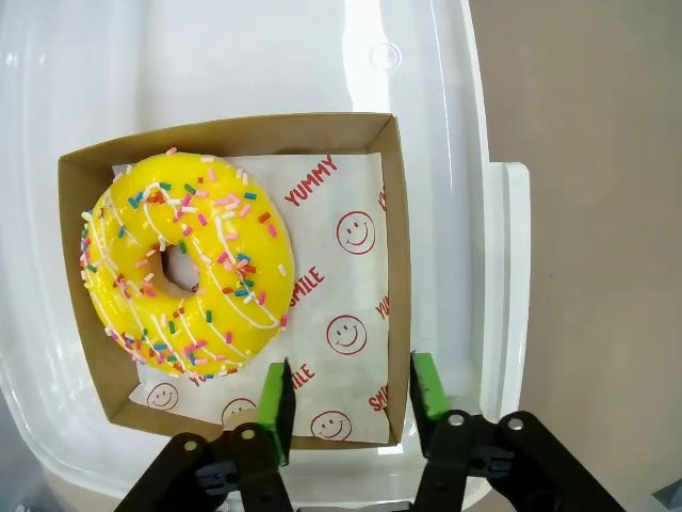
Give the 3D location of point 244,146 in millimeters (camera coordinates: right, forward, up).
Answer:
(-38, 145, 45)

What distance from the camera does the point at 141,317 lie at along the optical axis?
0.139 meters

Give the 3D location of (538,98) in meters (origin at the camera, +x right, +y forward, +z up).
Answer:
(0.092, 0.152, 0.075)

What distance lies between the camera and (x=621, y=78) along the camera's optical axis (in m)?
0.146

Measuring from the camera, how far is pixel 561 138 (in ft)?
0.508

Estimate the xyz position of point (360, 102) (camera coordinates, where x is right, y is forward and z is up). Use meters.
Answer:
(0.009, 0.152, 0.066)

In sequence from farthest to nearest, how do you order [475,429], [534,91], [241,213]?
[534,91], [241,213], [475,429]

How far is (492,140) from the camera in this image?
15.7 cm

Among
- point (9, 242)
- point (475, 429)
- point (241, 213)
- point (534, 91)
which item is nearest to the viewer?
point (475, 429)

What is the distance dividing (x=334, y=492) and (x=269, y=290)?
4.69 inches

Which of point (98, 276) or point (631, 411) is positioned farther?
point (631, 411)

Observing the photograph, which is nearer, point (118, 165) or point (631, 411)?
point (118, 165)

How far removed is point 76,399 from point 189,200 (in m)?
0.168

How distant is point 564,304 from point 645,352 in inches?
3.07

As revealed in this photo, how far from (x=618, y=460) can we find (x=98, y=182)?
35.2 cm

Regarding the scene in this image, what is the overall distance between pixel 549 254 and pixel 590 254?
26mm

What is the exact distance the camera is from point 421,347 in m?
0.168

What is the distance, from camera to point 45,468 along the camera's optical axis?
8.39 inches

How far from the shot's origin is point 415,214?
158 mm

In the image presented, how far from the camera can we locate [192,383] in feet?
0.572

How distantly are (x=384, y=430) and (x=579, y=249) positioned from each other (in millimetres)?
127

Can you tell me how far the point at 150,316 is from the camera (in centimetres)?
14.0

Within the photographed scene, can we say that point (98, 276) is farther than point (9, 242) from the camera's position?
No
